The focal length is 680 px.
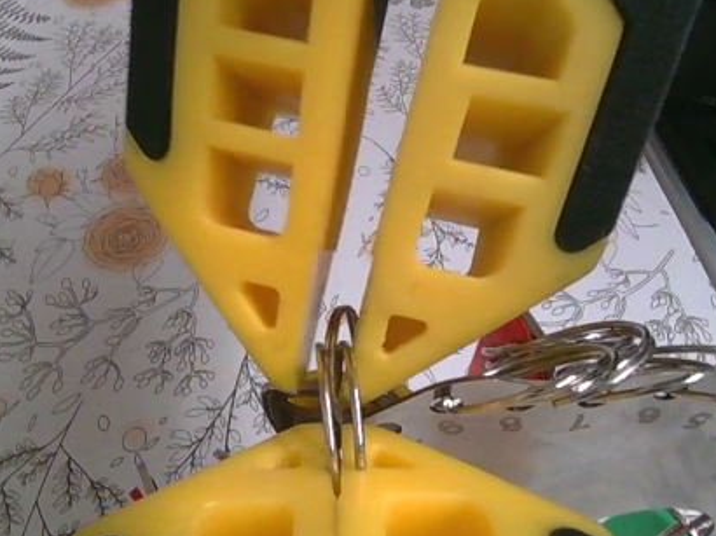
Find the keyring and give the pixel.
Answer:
[633, 395]

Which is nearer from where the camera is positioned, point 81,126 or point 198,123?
point 198,123

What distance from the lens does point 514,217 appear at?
81mm

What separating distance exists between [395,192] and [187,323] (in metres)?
0.214

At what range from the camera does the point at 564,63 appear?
74 millimetres

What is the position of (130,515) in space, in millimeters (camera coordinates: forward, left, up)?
(70, 23, -25)

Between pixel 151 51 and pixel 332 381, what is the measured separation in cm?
4.6

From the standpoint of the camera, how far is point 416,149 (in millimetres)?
77

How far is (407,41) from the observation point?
403mm

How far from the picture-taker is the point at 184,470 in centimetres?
24.2

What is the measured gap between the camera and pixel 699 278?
30.3cm

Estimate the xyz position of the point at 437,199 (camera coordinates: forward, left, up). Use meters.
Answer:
(0.082, -0.010, 0.008)

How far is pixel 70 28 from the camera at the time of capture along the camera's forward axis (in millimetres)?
399

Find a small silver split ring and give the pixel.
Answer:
(344, 391)

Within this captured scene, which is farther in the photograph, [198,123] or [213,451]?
[213,451]

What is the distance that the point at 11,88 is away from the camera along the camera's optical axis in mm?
363

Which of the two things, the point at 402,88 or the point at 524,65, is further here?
the point at 402,88
